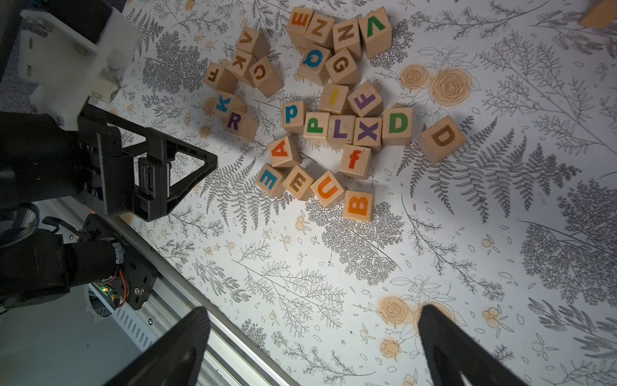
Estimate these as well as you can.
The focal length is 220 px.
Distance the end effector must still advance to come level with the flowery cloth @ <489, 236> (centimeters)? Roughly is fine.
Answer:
About 12 centimeters.
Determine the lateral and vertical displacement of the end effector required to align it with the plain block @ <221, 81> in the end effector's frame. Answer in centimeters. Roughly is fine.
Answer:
To line the gripper up with the plain block @ <221, 81> in its own frame, it should move 13 centimeters left and 9 centimeters up.
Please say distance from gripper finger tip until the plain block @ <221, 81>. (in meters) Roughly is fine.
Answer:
Approximately 0.32 meters.
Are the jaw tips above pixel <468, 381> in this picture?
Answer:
Yes.
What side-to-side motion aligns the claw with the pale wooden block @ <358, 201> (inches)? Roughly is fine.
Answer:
Around 2 inches right.
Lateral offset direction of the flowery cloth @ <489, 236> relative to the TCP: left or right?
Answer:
The flowery cloth @ <489, 236>? right.
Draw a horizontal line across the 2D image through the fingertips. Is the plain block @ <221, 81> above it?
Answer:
Yes.
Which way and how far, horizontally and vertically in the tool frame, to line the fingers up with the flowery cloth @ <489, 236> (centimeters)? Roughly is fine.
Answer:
Move the gripper 18 centimeters right and 4 centimeters down.
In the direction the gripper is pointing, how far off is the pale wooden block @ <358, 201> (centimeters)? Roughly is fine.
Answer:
Estimated 14 centimeters.
